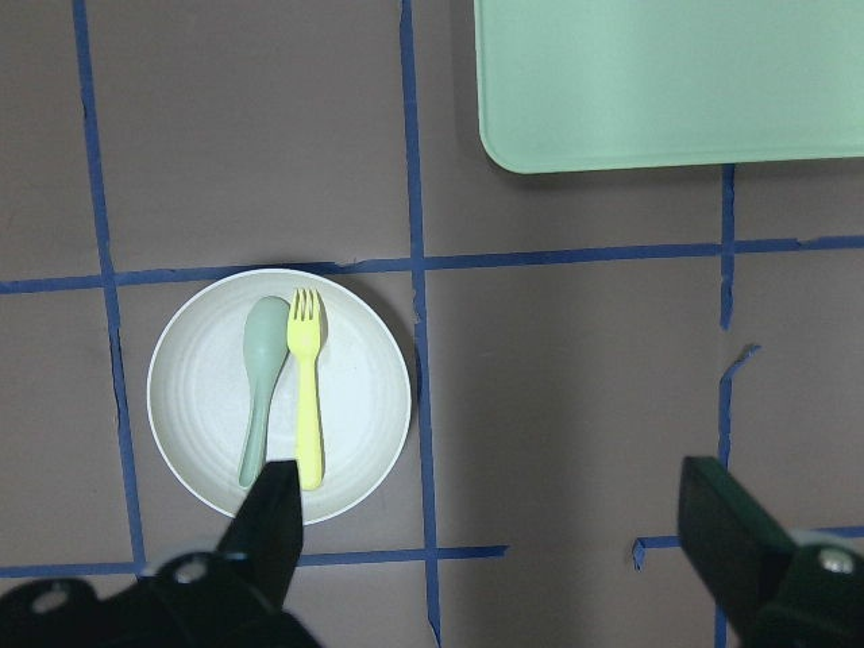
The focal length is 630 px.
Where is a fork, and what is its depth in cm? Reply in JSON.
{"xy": [304, 320], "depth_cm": 47.3}
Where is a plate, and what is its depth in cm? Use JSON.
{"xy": [196, 378], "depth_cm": 49.1}
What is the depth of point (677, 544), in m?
0.516
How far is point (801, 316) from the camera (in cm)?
49.1
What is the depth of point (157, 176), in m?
0.473
